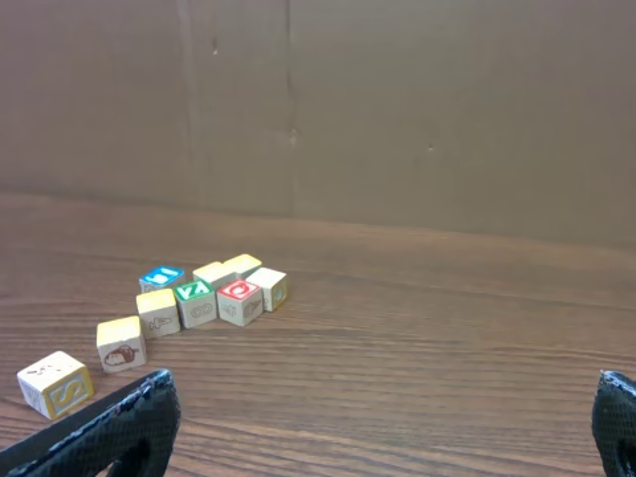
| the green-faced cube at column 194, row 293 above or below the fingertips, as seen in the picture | above |
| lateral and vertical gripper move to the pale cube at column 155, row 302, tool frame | left 203 mm / down 139 mm |
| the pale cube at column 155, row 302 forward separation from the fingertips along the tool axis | 247 mm |
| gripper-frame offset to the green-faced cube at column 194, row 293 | left 176 mm / down 141 mm / forward 265 mm |
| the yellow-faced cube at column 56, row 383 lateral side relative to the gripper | left |
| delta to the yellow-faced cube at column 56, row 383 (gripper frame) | left 226 mm / down 143 mm / forward 151 mm |
